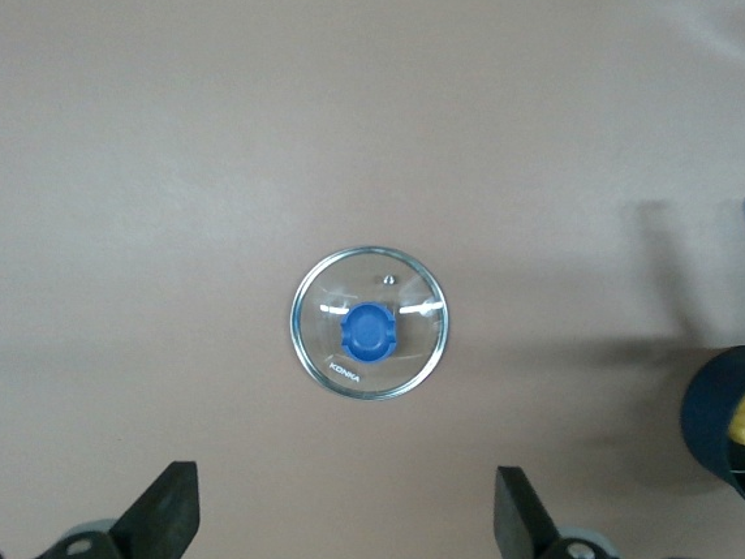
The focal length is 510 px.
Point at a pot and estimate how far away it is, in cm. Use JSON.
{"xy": [706, 416], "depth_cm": 53.1}
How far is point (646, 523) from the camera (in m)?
0.595
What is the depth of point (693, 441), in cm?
56.0
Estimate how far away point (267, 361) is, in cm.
56.6
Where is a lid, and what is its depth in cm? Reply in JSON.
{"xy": [371, 323], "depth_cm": 50.4}
